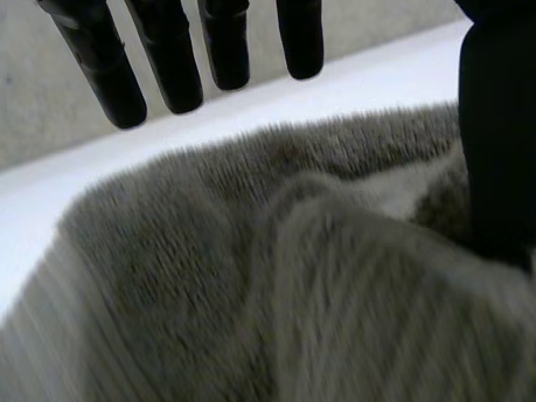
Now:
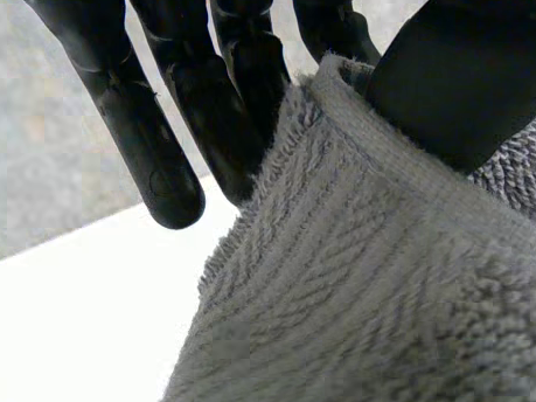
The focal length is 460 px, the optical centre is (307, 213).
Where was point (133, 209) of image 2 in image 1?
[18, 169]
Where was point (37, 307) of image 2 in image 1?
out of view
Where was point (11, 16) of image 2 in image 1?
out of view
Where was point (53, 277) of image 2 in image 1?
out of view
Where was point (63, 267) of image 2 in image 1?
out of view
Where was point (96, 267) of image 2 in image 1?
out of view
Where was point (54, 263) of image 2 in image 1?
out of view
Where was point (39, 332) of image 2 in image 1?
out of view
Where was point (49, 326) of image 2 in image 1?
out of view
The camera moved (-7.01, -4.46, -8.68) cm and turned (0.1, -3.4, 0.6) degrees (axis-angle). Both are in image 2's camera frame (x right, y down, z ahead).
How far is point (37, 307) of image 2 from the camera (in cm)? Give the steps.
Match in image 1: out of view, so can't triangulate
Depth by eye ≈ 50.1 cm
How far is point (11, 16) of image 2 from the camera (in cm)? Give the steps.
Match in image 1: out of view, so can't triangulate
Depth by eye ≈ 55.9 cm
